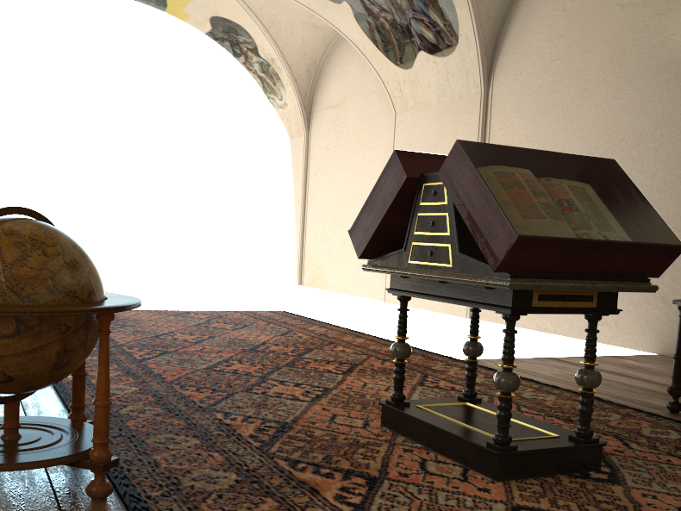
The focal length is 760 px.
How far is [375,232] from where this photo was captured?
5.29 meters

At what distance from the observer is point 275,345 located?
30.5 feet

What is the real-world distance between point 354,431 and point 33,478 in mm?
2181

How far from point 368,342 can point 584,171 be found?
562cm

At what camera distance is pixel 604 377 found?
8469 millimetres

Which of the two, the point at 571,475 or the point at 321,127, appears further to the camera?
the point at 321,127

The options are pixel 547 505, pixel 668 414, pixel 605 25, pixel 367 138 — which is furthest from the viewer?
pixel 367 138

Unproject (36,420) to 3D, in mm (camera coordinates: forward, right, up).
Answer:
(4277, -1736, -940)

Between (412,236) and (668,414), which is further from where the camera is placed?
(668,414)

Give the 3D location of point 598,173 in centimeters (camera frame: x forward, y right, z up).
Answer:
(481, 160, 50)

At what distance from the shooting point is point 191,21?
21.0m

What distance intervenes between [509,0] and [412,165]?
9902mm

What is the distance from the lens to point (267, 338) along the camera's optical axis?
9.88 m

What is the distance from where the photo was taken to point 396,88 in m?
16.7

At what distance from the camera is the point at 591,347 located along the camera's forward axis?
4690 mm

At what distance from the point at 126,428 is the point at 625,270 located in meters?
3.30

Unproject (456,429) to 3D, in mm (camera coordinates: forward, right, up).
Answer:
(4806, 731, -1099)

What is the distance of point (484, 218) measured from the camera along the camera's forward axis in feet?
13.8

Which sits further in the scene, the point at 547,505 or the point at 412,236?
the point at 412,236

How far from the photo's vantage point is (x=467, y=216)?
14.3 feet

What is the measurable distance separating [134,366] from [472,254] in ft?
13.3

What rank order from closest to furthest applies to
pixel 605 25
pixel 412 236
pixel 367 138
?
pixel 412 236 → pixel 605 25 → pixel 367 138

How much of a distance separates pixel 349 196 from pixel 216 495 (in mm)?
15478
